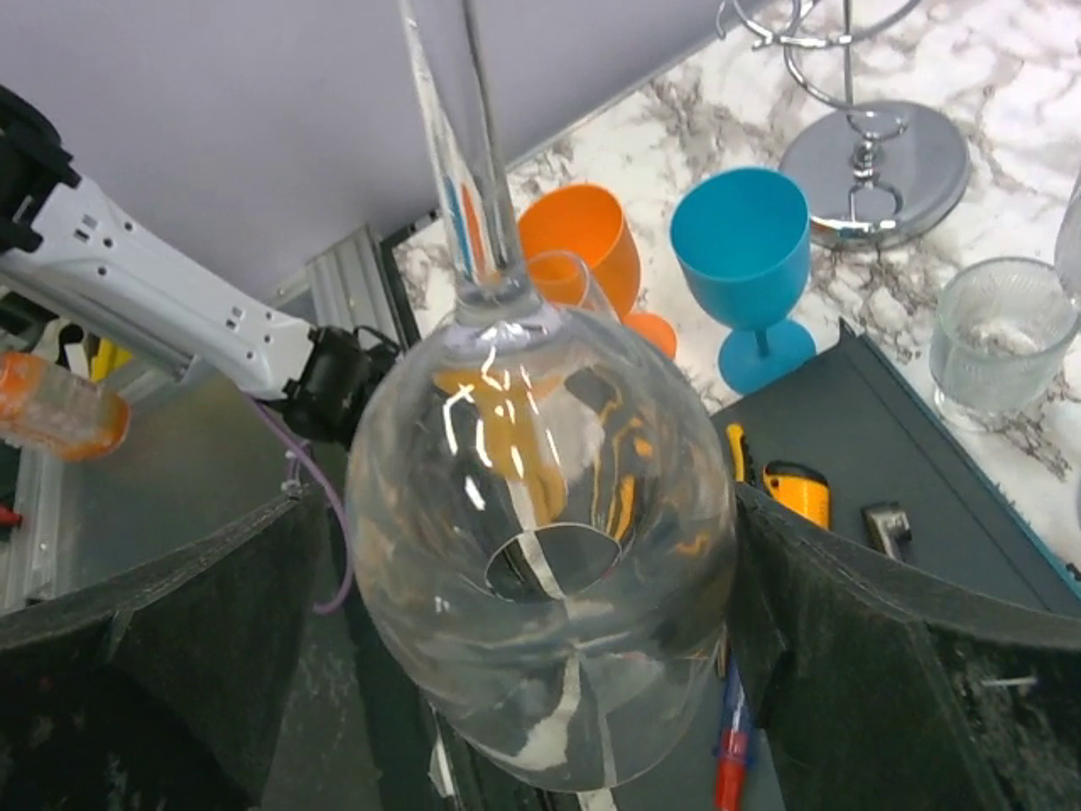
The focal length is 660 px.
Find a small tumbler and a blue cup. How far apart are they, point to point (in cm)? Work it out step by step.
Small tumbler: pixel (1007, 316), depth ~ 41.0 cm
Blue cup: pixel (740, 227), depth ~ 43.2 cm
Gap in the image plane ~ 17.3 cm
Depth gap = 43.2 - 41.0 = 2.2 cm
Straight-line distance = sqrt(gap in the image plane**2 + depth gap**2) = sqrt(17.3**2 + 2.2**2) = 17.4 cm
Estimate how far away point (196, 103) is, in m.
0.64
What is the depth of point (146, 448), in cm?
79.8
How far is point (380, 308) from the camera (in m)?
0.74
